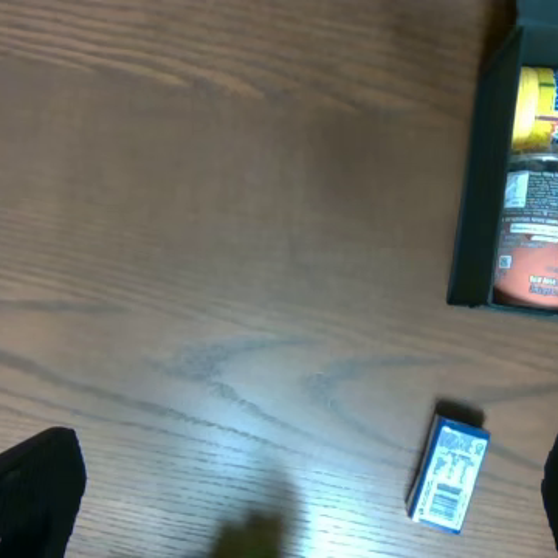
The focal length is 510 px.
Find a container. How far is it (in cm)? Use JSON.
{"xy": [547, 183], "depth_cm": 31.9}
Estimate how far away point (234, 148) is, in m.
0.393
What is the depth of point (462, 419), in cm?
38.4
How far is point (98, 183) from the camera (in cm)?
39.4
